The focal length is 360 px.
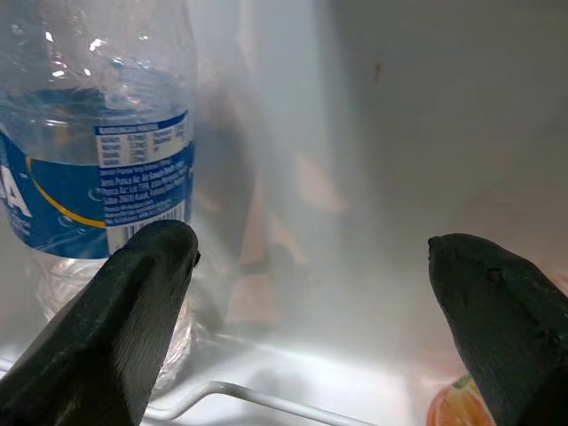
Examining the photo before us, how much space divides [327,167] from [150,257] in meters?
0.093

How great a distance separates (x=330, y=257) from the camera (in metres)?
0.169

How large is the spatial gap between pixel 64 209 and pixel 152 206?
2.5 cm

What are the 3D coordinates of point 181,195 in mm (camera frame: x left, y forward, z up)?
(38, 131, 5)

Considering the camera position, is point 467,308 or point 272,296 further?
point 272,296

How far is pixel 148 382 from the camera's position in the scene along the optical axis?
7.3 centimetres

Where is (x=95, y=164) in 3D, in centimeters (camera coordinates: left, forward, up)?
(5.5, 10.2, 1.3)

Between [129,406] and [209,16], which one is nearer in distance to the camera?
[129,406]

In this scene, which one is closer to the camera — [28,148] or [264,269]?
[28,148]

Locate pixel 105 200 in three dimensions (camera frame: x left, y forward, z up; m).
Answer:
(0.055, 0.109, 0.003)

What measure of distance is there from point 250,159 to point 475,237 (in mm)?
95

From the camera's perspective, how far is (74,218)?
0.109m

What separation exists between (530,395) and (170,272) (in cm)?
7.3

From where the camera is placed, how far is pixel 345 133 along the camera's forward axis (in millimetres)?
141

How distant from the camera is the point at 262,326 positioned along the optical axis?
0.646 feet

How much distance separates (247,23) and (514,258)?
0.114 m

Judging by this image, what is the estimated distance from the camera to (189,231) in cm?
9.6

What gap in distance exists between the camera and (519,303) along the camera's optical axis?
6.4 centimetres

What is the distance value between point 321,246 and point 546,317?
110 millimetres

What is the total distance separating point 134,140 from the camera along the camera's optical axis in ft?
0.343

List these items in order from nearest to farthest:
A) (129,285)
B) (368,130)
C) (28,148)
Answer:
(129,285) → (28,148) → (368,130)

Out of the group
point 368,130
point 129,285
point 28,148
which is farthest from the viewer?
point 368,130

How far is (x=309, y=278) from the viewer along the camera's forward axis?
17.6 centimetres
